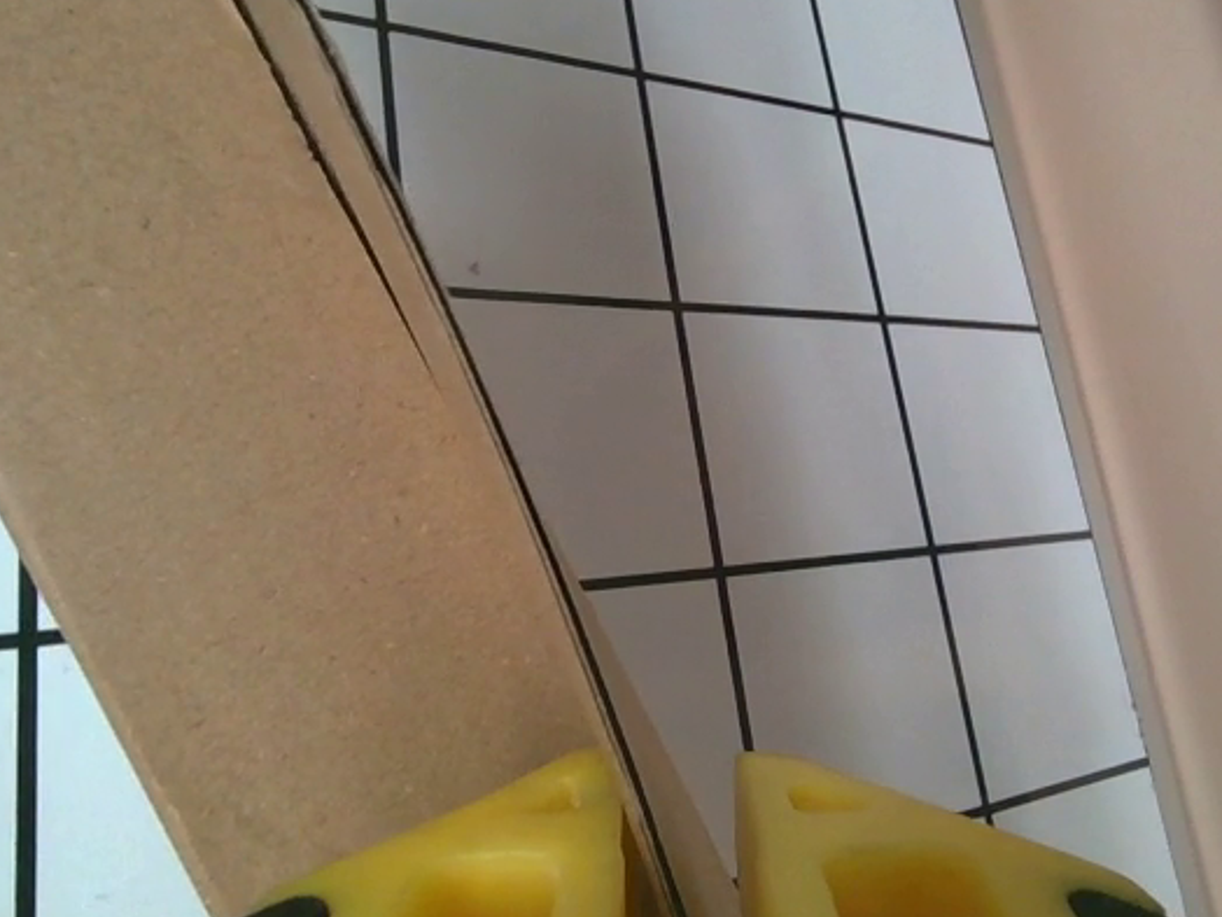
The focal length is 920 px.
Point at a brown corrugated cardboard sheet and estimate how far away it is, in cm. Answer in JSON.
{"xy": [197, 362], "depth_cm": 10.1}
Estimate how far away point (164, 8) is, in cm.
10.8
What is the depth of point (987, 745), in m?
0.36
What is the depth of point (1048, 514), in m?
0.41
